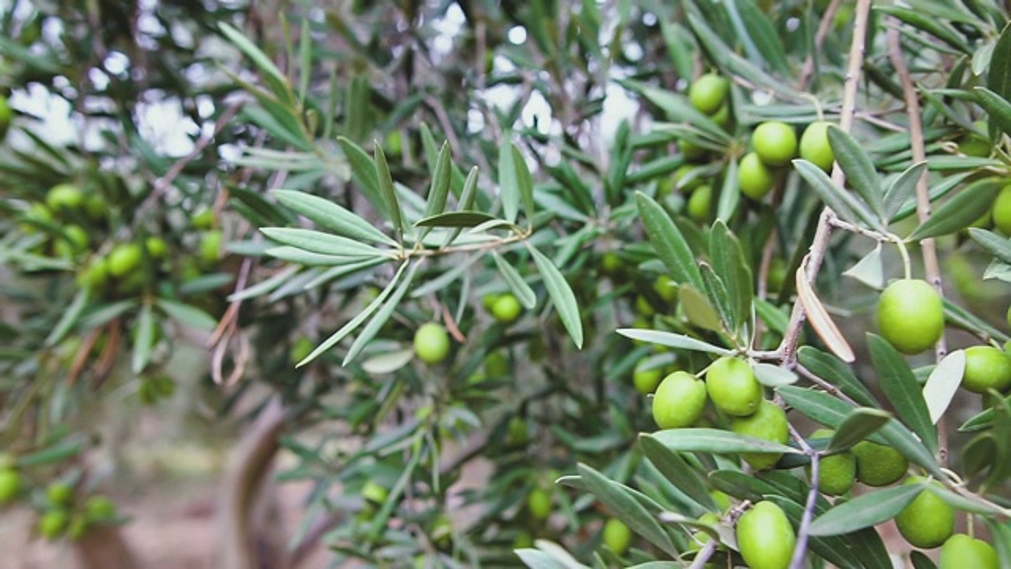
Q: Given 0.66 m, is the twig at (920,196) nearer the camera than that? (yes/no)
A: yes
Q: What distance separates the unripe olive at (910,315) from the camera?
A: Looking through the camera, the unripe olive at (910,315) is about 0.287 m away.
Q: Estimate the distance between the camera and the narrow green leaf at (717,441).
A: Along the camera's viewing axis, the narrow green leaf at (717,441) is 0.293 m out.
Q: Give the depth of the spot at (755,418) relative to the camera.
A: The depth of the spot at (755,418) is 0.302 m.
